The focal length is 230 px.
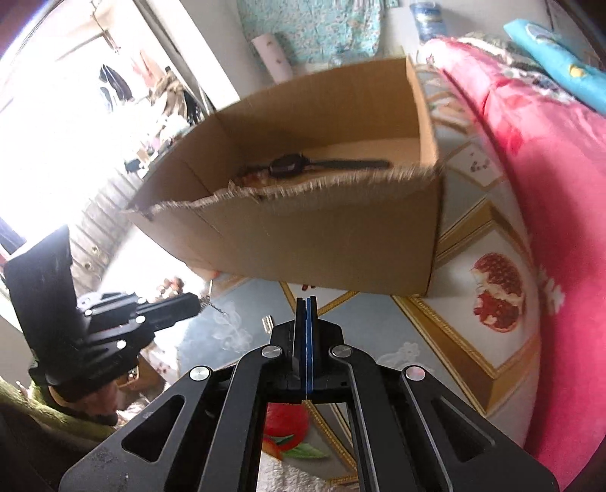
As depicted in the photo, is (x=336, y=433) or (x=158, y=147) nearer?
(x=336, y=433)

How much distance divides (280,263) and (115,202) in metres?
2.582

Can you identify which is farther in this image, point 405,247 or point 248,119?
point 248,119

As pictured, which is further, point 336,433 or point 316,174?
point 316,174

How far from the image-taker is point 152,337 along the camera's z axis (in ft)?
0.429

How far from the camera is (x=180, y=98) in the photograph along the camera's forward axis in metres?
1.462

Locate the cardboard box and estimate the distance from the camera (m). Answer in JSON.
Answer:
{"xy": [321, 235], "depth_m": 0.116}

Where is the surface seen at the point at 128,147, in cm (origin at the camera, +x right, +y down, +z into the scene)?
(-196.8, -110.2, 177.4)

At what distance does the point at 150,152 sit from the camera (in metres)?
1.353

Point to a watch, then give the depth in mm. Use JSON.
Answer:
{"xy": [291, 165], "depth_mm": 283}

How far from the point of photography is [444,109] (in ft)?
0.865

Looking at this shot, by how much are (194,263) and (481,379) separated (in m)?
0.295

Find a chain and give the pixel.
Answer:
(215,308)

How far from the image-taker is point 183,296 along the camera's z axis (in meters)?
0.159

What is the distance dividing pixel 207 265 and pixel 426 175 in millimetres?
226

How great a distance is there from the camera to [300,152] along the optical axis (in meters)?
0.322

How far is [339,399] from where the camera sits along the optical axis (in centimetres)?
6.9

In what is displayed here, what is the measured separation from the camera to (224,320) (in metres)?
0.204

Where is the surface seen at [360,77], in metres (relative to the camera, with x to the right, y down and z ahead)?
(0.057, -0.193, 0.205)

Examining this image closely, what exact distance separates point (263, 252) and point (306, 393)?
0.334 ft
